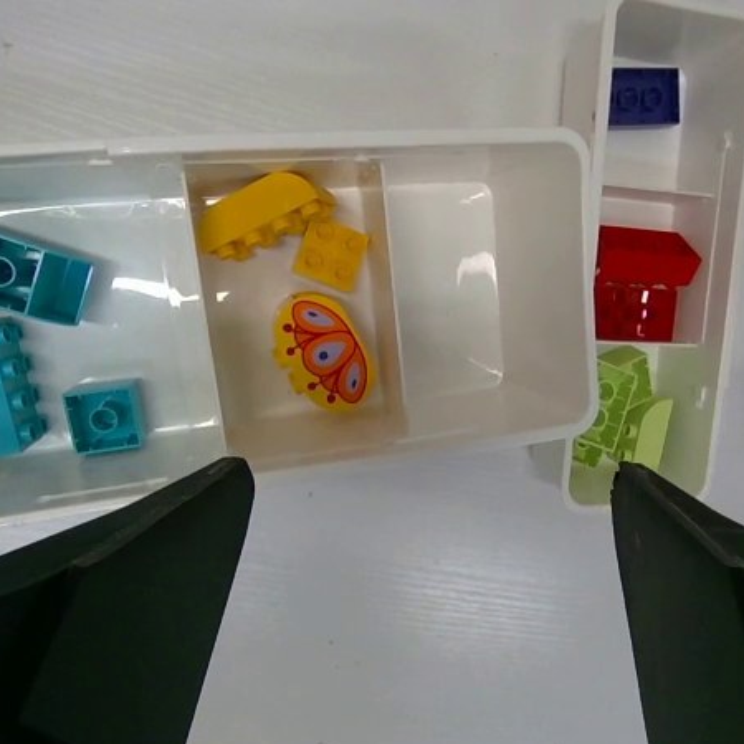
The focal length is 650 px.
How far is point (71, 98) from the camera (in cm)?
31.1
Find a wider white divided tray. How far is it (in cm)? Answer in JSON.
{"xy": [470, 305], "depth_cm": 38.6}
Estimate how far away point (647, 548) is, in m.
0.117
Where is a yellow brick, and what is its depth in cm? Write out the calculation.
Pixel: (331, 255)
Endpoints: (301, 243), (360, 263)
Size in pixels = √((360 − 301)² + (263 − 243)²) = 62 px
True size ≈ 3.2 cm
Depth = focal length × true size ÷ size in pixels = 650 × 3.2 ÷ 62 = 33.5 cm
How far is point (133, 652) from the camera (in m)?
0.098
